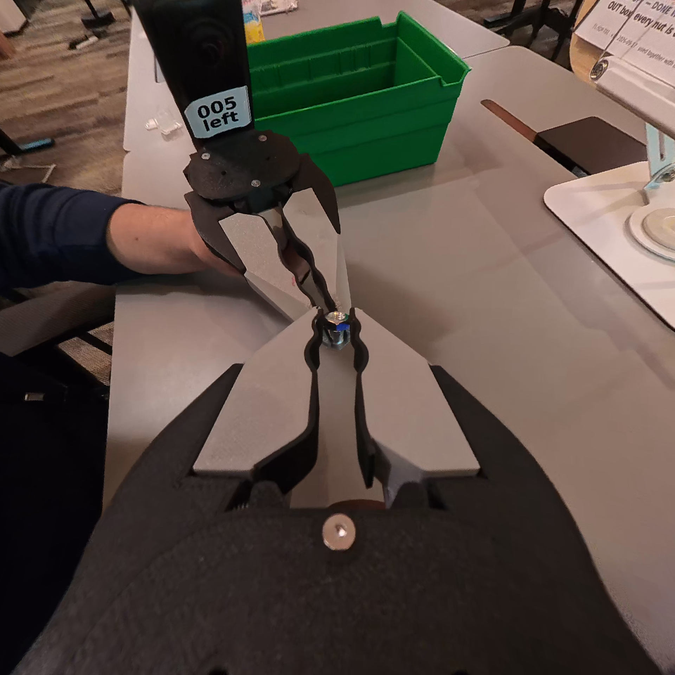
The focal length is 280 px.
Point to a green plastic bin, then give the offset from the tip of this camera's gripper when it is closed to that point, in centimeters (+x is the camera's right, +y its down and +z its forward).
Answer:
[365, 120], offset (3.2, -22.8, 16.4)

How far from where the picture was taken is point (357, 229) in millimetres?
348

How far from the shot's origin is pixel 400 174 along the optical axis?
0.390 m

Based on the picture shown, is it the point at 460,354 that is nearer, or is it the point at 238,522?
the point at 238,522

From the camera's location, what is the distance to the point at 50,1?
12.967 ft

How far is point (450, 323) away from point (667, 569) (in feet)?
0.688

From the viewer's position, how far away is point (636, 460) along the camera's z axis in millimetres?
207

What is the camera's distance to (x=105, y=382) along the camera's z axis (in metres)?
1.132

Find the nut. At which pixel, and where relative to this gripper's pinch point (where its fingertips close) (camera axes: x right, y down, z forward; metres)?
(335,317), offset (-0.001, 0.004, -0.005)

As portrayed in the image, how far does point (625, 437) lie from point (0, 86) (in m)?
5.133

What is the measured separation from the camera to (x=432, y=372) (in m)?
0.093

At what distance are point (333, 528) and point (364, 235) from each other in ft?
1.093

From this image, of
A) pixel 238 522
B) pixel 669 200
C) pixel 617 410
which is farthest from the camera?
pixel 669 200

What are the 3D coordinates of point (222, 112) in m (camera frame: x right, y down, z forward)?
(-0.072, -0.139, 0.175)

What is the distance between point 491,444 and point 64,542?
14.81 inches

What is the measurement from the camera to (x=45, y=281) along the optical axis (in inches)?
12.93

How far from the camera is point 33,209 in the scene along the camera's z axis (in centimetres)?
28.2

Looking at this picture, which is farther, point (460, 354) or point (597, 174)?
point (597, 174)

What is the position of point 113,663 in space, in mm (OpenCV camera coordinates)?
(-29, 42, 37)
